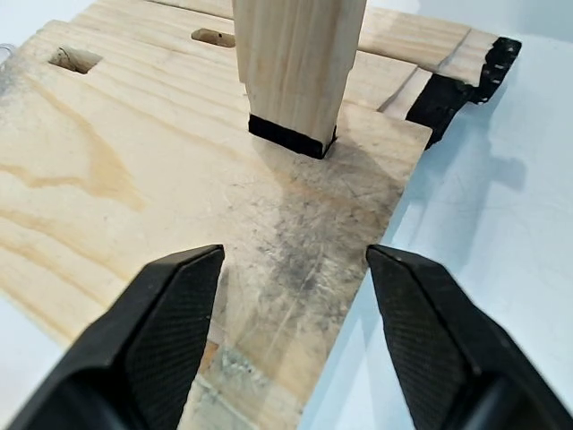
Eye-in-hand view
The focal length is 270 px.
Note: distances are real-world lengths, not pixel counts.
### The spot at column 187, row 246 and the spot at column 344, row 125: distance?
8.9 centimeters

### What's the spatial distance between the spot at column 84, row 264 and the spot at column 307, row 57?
11.6 centimeters

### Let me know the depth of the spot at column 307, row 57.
9.7 centimeters

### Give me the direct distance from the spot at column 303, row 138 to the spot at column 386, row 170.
3.9 centimeters

